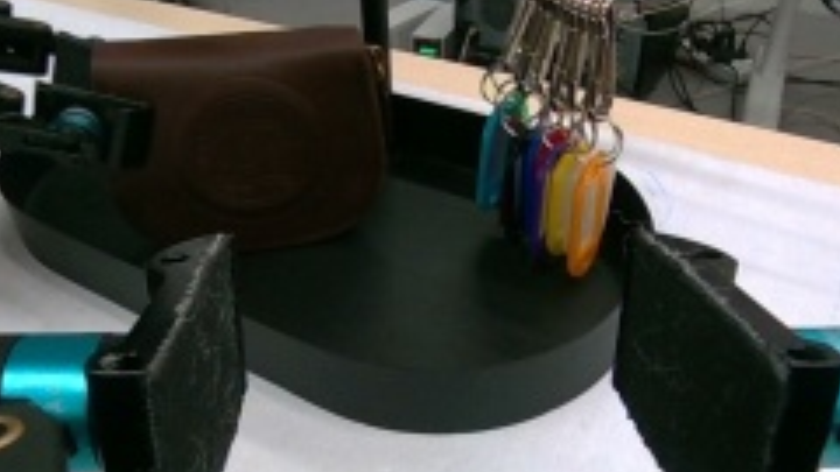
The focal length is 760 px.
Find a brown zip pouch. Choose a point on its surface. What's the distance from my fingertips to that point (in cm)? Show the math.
Where the fingertips would meet: at (431, 375), depth ≈ 11.2 cm
Brown zip pouch: at (260, 169), depth ≈ 29.5 cm
Ahead = object depth − fingertip depth = 29.5 − 11.2 = 18.3 cm
Right of the fingertips ≈ -5.1 cm
Down from the fingertips ≈ -6.9 cm
Straight-line distance = √(ahead² + right² + down²) = √(18.3² + (-5.1)² + (-6.9)²) = 20.2 cm
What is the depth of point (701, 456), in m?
0.09
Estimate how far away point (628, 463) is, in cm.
23.2
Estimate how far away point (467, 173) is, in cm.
34.9
